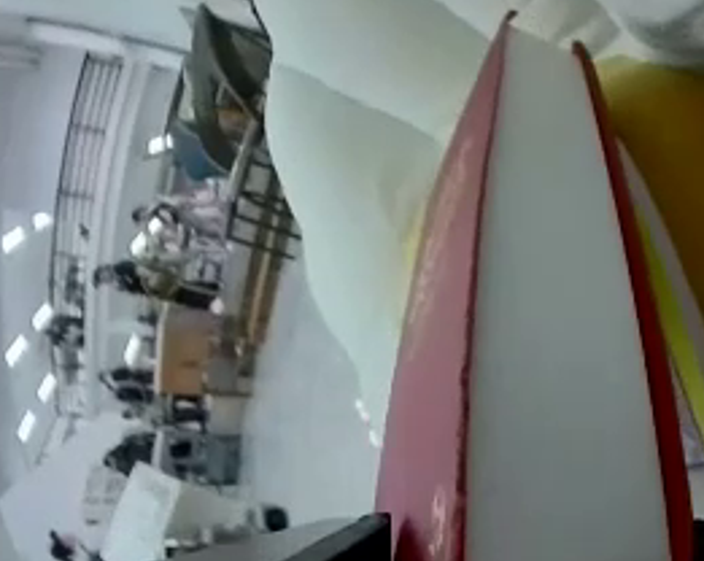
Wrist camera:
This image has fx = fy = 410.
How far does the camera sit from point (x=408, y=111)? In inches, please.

16.8

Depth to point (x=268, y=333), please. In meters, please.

2.722

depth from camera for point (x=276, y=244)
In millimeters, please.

2518

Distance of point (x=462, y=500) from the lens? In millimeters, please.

64

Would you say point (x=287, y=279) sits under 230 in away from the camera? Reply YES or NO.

YES

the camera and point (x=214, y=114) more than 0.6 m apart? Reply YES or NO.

YES

